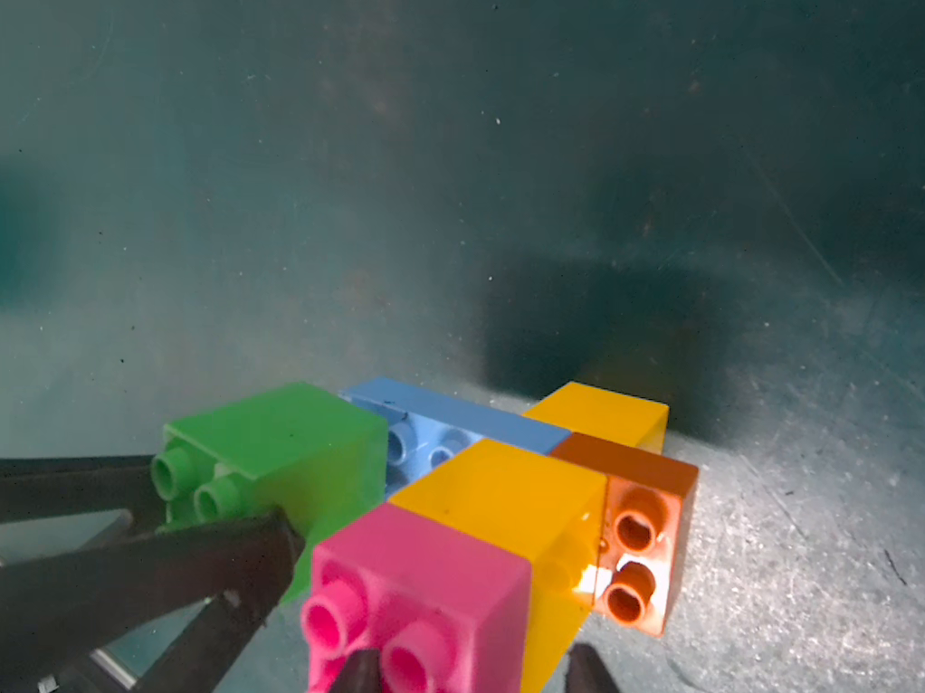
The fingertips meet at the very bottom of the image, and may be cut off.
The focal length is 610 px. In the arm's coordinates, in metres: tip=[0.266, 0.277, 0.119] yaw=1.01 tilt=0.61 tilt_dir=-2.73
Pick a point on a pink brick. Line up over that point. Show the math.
Pink brick: pixel (419, 556)
Where the gripper would land: (460, 687)
Error right in the picture ≈ -0.008 m
Error up in the picture ≈ 0.017 m
Picture right, in the arm's axes = (cos(yaw), sin(yaw)) = (cos(1.01), sin(1.01)) = (0.532, 0.847)
Picture up, in the arm's axes = (-sin(yaw), cos(yaw)) = (-0.847, 0.532)
Move = error right × picture right + error up × picture up = -0.008 × (0.532, 0.847) + 0.017 × (-0.847, 0.532) = (-0.019, 0.002) m
New position = tip + move = (0.266, 0.277) + (-0.019, 0.002) = (0.247, 0.279) m
Length of the move = √((-0.019)² + 0.002²) = 0.019 m
Lined up before the move (within 0.02 m)? 0.019 < 0.02, so yes
